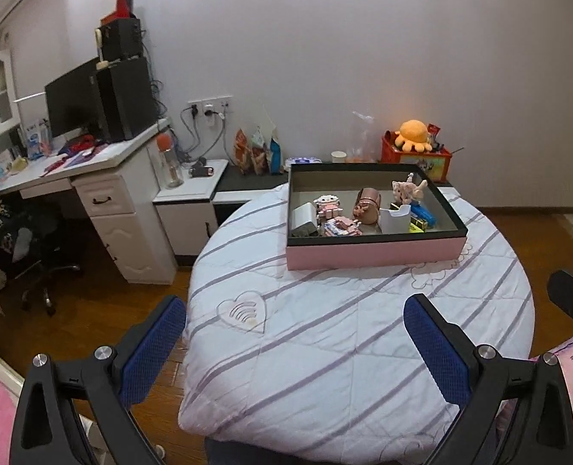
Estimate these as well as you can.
Input: Using depth, how far is the point at (97, 188) from the point at (289, 242)? I need it in mm.
Output: 993 millimeters
Input: Using depth, how far is the point at (275, 148) from the point at (493, 153)? I need it in mm.
Output: 1404 millimeters
Input: Using depth, how far is the point at (319, 86) from the point at (197, 384)? I need it in mm.
Output: 1281 millimeters
Input: State how much farther from the camera the point at (275, 148) is than the point at (97, 188). I need it in mm.
Output: 311 millimeters
Input: Which sits closer to the camera, the point at (164, 404) or the point at (493, 153), in this frame?
Output: the point at (164, 404)
